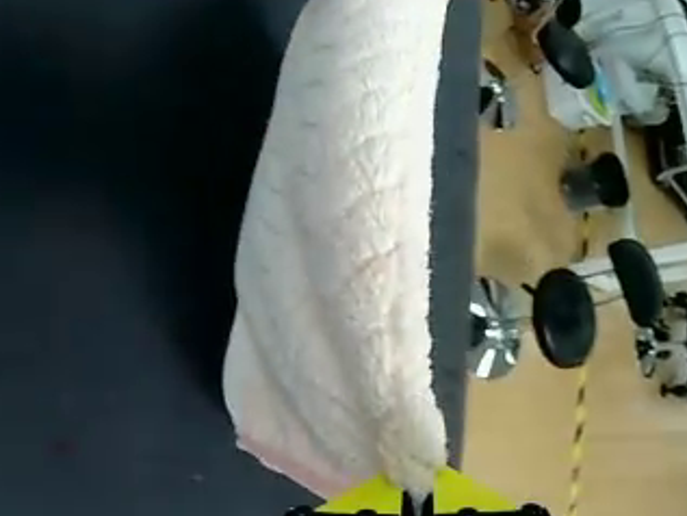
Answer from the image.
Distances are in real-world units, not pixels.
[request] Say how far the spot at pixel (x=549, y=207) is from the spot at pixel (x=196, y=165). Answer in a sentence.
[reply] I get 65.6 in.
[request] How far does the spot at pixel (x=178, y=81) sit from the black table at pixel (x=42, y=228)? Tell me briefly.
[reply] Estimated: 7.4 in.
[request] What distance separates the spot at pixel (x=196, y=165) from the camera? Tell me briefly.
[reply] Roughly 15.8 in.
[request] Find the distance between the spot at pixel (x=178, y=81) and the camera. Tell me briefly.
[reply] 16.0 in or so.
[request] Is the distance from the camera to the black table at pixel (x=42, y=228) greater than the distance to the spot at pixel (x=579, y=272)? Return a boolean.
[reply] false
